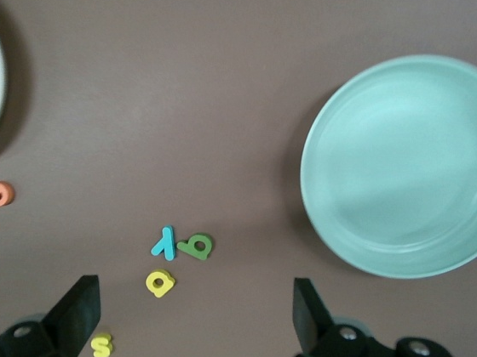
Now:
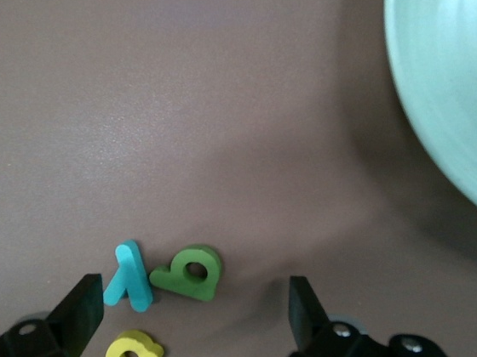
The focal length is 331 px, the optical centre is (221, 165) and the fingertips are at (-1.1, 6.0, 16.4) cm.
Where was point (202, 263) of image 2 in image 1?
[204, 242]
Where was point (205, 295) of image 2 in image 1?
[202, 257]
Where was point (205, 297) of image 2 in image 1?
[202, 258]
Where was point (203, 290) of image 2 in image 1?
[202, 254]
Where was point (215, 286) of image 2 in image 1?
[208, 253]
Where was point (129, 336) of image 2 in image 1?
[160, 271]
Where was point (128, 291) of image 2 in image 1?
[164, 249]
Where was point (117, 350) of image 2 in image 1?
[153, 277]
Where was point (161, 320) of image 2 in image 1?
[177, 266]
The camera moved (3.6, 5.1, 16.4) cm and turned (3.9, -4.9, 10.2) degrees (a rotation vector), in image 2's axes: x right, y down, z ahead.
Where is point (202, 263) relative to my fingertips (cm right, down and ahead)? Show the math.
Match in image 1: (204, 242)
Lens distortion: small
Without the rotation = (204, 242) rotated by (-3.9, 4.9, -10.2) degrees = (248, 265)
Disparity in x = 248 - 202 = 46 px
Pixels from centre = 248 - 221 = 27 px
Depth = (focal length × move right - pixels from centre × move ahead) / disparity = (331 × 3.6 - 27 × 16.4) / 46 = (1191.6 - 442.8) / 46 = 748.8 / 46 = 16.3 cm
Right of the camera = (x - centre x) × depth / focal length = (202 - 221) × 16.3 / 331 = -0.9 cm
Down from the camera = (y - centre y) × depth / focal length = (263 - 165) × 16.3 / 331 = 4.8 cm
From the fingertips = (right, down, depth) - fingertips = (-0.9, 4.8, 16.3) - (-1.1, 6.0, 16.4) = (0.2, -1.2, -0.1) cm
Between the fingers? maybe
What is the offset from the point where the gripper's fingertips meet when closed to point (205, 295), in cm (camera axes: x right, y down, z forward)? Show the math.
Match in image 1: (202, 257)
Lens distortion: small
Without the rotation = (202, 257) rotated by (-3.9, 4.9, -10.2) degrees = (249, 281)
Disparity in x = 249 - 205 = 44 px
Pixels from centre = 249 - 221 = 28 px
Depth = (focal length × move right - pixels from centre × move ahead) / disparity = (331 × 3.6 - 28 × 16.4) / 44 = (1191.6 - 459.2) / 44 = 732.4 / 44 = 16.6 cm
Right of the camera = (x - centre x) × depth / focal length = (205 - 221) × 16.6 / 331 = -0.8 cm
Down from the camera = (y - centre y) × depth / focal length = (295 - 165) × 16.6 / 331 = 6.5 cm
From the fingertips = (right, down, depth) - fingertips = (-0.8, 6.5, 16.6) - (-1.1, 6.0, 16.4) = (0.3, 0.5, 0.2) cm
Between the fingers? yes
